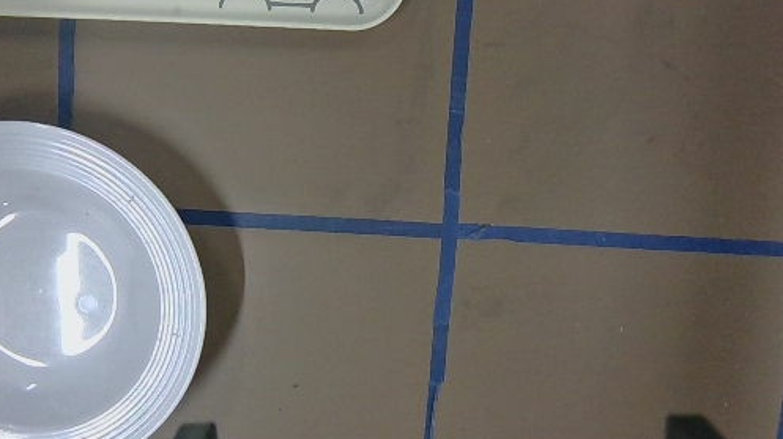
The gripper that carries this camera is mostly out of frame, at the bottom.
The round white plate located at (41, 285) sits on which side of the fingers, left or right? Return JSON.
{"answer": "left"}

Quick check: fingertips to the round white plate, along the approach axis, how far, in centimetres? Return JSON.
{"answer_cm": 30.3}

